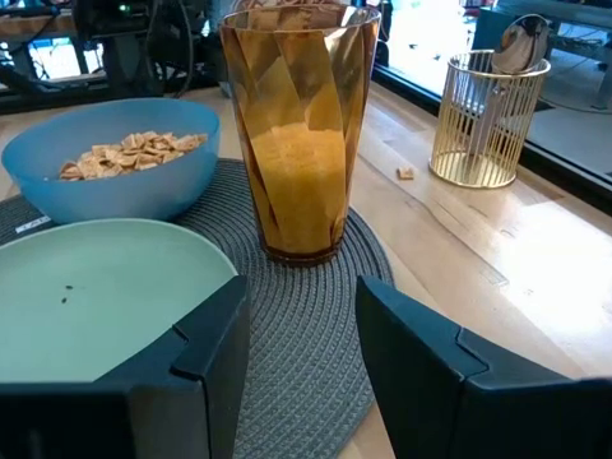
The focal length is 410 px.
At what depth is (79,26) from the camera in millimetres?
430

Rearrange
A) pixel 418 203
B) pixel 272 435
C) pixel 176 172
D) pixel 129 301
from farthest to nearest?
pixel 418 203, pixel 176 172, pixel 129 301, pixel 272 435

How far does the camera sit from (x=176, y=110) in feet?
1.326

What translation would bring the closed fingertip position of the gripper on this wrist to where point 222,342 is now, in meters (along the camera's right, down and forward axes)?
(-0.017, 0.000, -0.041)

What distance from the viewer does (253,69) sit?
0.215 metres

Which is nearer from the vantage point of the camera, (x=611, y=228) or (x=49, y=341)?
(x=49, y=341)

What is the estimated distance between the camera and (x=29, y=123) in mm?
559

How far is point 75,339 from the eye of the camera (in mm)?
237

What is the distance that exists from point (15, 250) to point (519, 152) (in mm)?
415

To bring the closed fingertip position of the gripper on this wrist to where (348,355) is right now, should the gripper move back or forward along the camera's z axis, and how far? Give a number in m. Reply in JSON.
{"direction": "forward", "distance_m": 0.126}

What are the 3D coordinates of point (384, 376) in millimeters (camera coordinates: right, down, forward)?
(16, 31, 88)

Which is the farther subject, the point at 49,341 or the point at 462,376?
the point at 49,341

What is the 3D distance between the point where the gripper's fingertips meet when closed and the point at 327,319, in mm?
153

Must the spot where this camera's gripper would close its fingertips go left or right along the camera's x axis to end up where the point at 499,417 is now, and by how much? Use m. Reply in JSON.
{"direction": "right", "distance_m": 0.022}

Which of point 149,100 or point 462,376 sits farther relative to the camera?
point 149,100

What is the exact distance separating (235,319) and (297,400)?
5.92 inches

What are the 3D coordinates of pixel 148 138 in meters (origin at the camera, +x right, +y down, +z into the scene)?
(-0.152, -0.088, 0.390)

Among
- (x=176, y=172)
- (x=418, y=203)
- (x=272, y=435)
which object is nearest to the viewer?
(x=272, y=435)

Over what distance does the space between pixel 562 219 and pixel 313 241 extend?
0.209m

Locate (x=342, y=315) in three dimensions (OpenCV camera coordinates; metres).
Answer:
(0.022, 0.053, 0.260)

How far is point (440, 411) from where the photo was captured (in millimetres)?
68

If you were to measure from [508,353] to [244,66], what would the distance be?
0.631 ft

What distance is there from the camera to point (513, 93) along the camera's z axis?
1.145ft

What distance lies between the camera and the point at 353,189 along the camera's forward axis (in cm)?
39.0

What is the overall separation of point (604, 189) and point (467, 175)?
10.7 cm

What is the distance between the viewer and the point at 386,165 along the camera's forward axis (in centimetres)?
42.9
